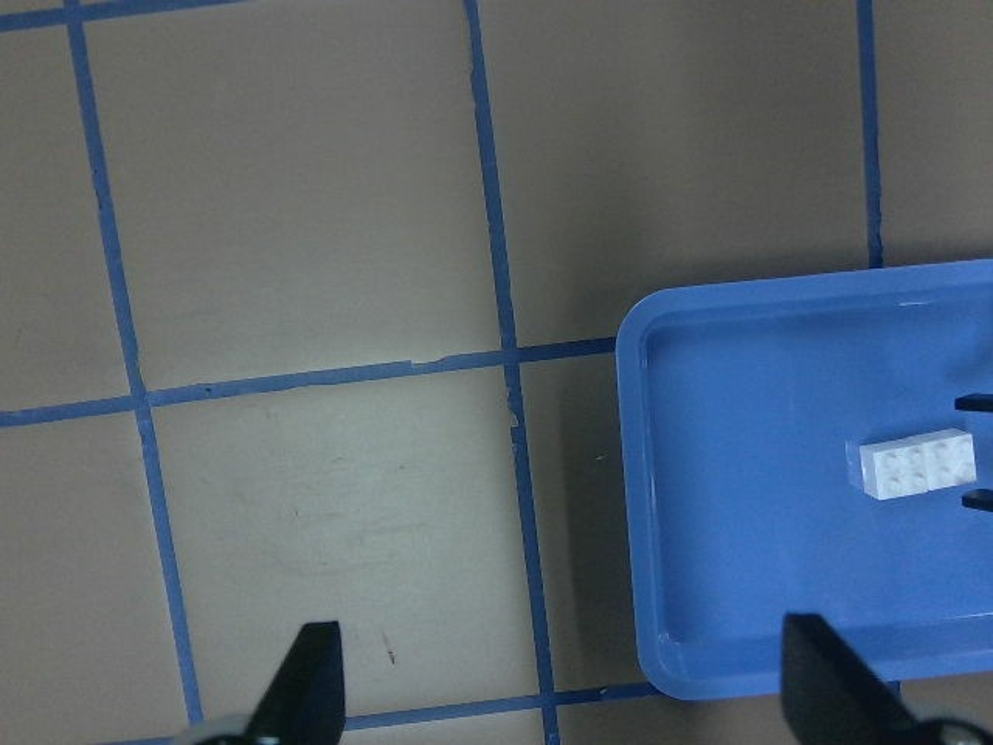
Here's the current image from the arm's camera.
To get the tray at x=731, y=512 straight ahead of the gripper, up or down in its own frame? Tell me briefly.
It's down.
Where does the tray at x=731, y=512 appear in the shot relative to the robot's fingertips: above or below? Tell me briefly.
In the shot, the tray at x=731, y=512 is above the robot's fingertips.
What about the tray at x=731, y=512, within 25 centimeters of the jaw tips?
no
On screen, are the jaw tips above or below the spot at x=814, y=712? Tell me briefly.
The jaw tips appear above the spot at x=814, y=712 in the photo.
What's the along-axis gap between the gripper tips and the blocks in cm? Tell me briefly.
29.9 centimeters or so.
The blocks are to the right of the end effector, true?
yes
